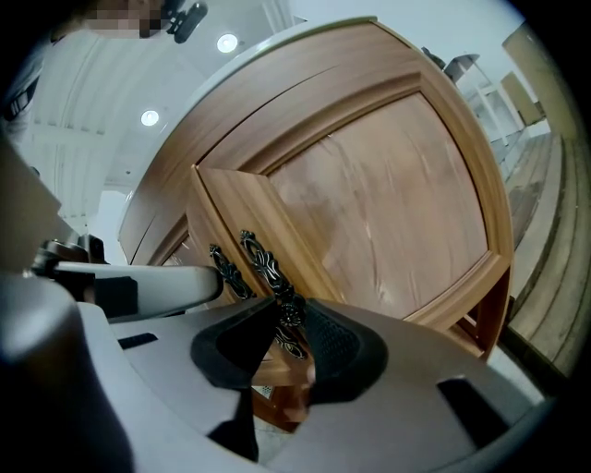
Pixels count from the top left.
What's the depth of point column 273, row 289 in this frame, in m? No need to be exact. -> About 0.10 m.
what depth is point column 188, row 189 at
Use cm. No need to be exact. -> Point column 188, row 189 sits about 12 cm away.
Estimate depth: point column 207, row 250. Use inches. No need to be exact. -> Its depth is about 5 in.
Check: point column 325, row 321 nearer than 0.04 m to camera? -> no
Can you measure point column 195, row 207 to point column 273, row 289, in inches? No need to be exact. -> About 4 in, straight-line.
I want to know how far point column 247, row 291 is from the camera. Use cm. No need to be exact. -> Somewhere near 11 cm.
